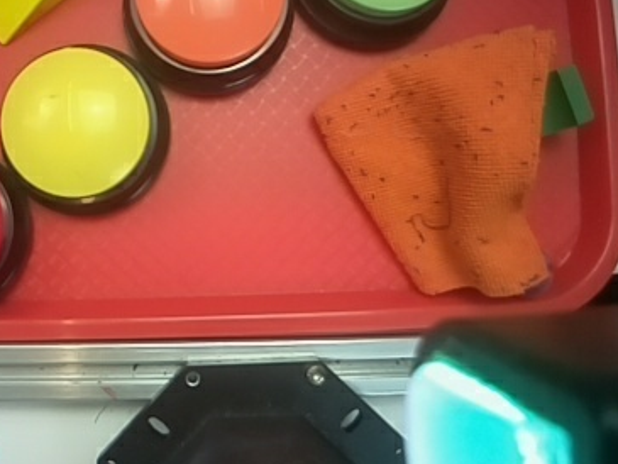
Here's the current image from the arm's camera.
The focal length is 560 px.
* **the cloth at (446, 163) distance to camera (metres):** 0.275
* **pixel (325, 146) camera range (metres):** 0.300
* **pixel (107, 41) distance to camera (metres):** 0.279
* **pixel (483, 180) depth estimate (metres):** 0.258
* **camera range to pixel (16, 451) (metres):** 0.276
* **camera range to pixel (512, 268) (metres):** 0.280
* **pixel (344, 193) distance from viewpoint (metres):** 0.303
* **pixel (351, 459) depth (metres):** 0.280
